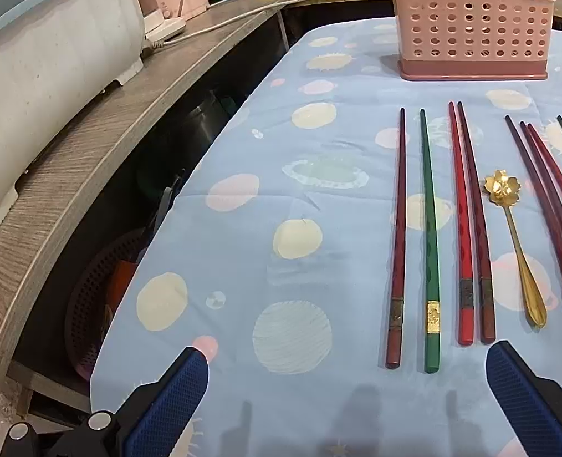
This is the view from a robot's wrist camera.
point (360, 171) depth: 25.7 cm
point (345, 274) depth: 20.3 cm
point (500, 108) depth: 26.4 cm
